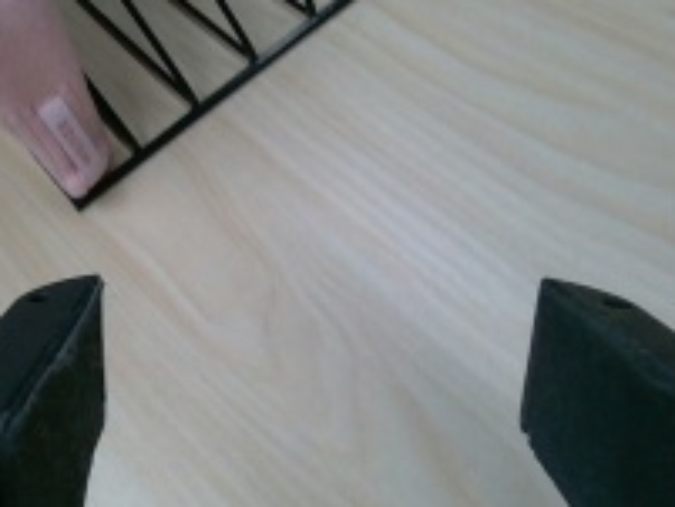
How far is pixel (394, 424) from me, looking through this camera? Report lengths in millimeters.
Depth: 216 mm.
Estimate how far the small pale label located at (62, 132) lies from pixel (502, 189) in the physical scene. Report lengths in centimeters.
Just about 15.5 cm.
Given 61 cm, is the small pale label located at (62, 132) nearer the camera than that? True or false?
true
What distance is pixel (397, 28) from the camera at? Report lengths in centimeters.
About 29.5 cm.
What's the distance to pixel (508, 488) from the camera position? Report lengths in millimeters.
About 201 mm.
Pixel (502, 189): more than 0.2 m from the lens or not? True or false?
true
